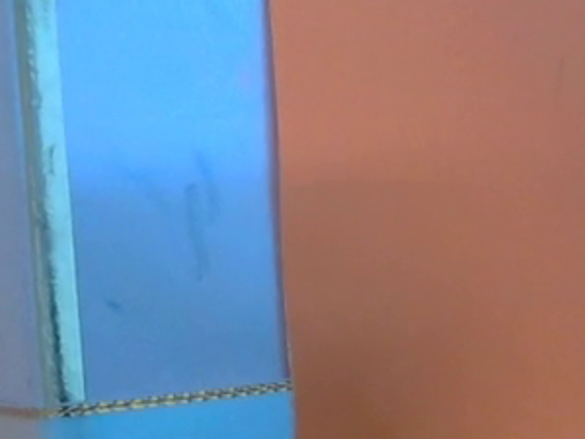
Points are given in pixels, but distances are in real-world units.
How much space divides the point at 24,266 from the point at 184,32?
29 mm

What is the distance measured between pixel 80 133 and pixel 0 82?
0.012 meters

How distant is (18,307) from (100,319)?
0.010 meters

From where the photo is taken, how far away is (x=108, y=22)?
0.247ft

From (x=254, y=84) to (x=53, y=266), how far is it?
2.9 cm

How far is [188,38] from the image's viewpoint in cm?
7.9

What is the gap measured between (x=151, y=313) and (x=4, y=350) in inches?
0.86

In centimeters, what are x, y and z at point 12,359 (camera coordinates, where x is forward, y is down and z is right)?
(8.0, 1.5, -3.1)

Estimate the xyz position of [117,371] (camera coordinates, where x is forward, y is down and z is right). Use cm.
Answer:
(7.1, 1.5, -1.7)

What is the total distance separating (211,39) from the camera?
0.081 meters

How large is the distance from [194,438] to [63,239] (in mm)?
24

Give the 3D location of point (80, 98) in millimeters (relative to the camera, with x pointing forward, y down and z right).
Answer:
(73, -12, -20)

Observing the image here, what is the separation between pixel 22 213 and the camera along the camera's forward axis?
7.2 cm

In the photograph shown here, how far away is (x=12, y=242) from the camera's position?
7.7 centimetres

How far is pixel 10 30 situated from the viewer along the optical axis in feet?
0.235

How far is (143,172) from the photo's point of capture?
0.075m

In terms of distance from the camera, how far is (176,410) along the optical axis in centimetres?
7.4

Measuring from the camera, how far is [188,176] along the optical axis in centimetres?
7.8
